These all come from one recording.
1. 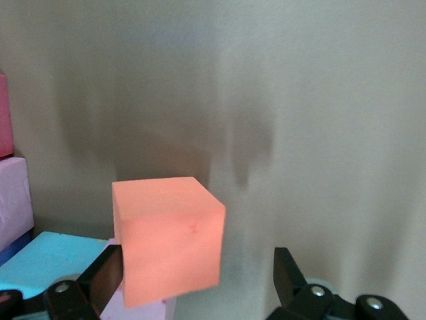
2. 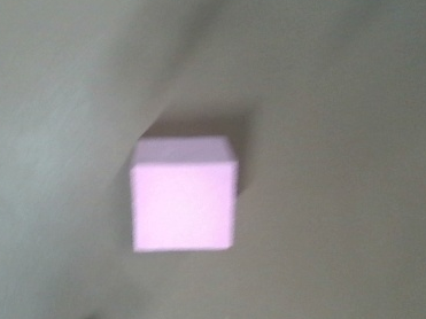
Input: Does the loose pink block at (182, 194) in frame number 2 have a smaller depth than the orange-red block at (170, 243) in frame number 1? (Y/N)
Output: N.
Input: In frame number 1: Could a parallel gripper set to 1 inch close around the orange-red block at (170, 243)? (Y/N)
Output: N.
